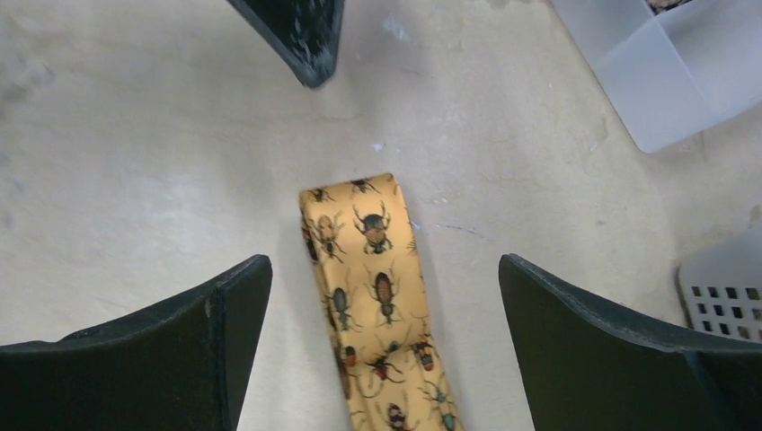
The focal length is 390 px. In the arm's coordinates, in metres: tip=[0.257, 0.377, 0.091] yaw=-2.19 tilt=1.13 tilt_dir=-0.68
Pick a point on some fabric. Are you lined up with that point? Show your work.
Fabric: at (356, 220)
Spot straight below the gripper: (374, 271)
Error right in the picture: about -0.009 m
Error up in the picture: about 0.024 m
Picture right, in the arm's axes = (cos(yaw), sin(yaw)) = (cos(-2.19), sin(-2.19)) = (-0.580, -0.814)
Picture up, in the arm's axes = (-sin(yaw), cos(yaw)) = (0.814, -0.580)
Move = error right * picture right + error up * picture up = -0.009 * (-0.580, -0.814) + 0.024 * (0.814, -0.580) = (0.025, -0.007) m
Goal = tip + move = (0.257, 0.377) + (0.025, -0.007) = (0.282, 0.370) m
Length of the move = sqrt(0.025^2 + (-0.007)^2) = 0.026 m
Lined up (within 0.02 m)? 0.026 >= 0.02, so no
